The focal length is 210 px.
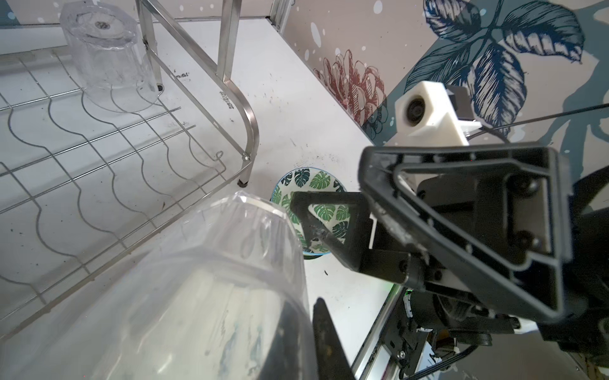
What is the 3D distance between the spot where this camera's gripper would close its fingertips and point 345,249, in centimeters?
9.2

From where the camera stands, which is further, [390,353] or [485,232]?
[390,353]

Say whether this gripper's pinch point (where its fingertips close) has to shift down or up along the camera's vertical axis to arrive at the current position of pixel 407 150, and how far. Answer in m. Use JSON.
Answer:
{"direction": "up", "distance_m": 0.064}

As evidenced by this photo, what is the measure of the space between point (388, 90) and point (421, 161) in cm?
56.1

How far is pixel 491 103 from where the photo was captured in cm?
44.3

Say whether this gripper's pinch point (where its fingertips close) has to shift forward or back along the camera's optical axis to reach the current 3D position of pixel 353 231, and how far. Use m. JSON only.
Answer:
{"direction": "forward", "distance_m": 0.090}

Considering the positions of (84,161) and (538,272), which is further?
(84,161)

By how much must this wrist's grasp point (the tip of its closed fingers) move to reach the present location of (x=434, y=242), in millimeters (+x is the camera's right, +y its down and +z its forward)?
(50, -31, -14)

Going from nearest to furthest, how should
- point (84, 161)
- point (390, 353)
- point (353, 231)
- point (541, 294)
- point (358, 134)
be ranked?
point (541, 294), point (353, 231), point (84, 161), point (390, 353), point (358, 134)

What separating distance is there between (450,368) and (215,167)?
53.5 cm

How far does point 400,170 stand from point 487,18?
20.30 inches

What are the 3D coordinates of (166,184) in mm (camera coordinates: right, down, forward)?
(-206, -1, 323)

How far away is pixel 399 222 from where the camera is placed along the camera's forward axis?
84mm

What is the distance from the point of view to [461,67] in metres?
0.449

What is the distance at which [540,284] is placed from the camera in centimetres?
7.6

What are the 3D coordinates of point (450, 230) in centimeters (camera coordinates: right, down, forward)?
(5.5, 1.6, 8.0)

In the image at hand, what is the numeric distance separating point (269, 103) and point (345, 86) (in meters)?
0.278

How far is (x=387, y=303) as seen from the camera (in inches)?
15.55

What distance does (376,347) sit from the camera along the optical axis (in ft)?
1.150

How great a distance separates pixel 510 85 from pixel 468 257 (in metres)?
0.521

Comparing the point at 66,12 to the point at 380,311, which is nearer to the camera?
the point at 66,12

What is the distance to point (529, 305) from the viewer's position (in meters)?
0.072

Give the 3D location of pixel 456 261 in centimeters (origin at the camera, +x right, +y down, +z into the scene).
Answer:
(5.7, 2.6, 7.9)

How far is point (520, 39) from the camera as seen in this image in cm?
37.9

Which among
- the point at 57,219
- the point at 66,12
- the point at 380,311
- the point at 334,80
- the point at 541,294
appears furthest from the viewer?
the point at 334,80

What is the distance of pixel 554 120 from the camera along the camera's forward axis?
0.396m

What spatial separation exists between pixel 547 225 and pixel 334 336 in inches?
3.44
